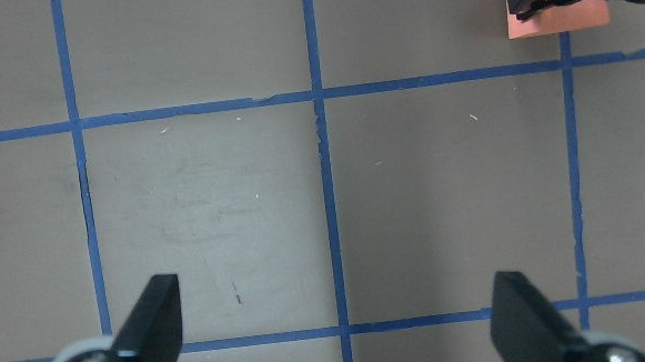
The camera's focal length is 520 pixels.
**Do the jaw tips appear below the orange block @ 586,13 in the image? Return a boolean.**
True.

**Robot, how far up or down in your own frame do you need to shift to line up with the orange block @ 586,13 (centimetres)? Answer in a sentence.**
Moving 9.9 cm up aligns it.

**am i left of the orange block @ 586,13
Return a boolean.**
true

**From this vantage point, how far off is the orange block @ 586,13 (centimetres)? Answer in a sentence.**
Its depth is about 43.3 cm.

